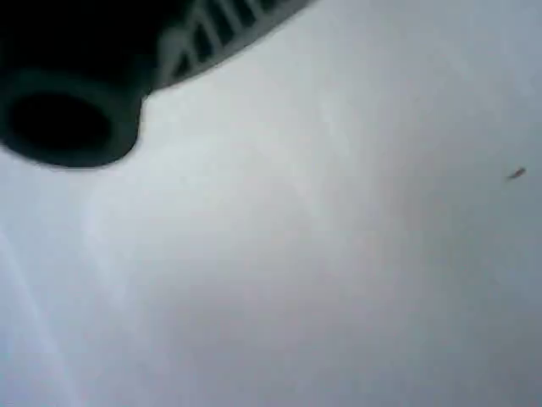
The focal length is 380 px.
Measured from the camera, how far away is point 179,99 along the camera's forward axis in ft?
0.646

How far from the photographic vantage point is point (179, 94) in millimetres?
196

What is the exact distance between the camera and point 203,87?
0.194 metres

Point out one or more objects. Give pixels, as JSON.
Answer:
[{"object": "black sleeve", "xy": [63, 122]}]

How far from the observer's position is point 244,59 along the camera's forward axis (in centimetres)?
18.7

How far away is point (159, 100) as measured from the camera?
0.198m
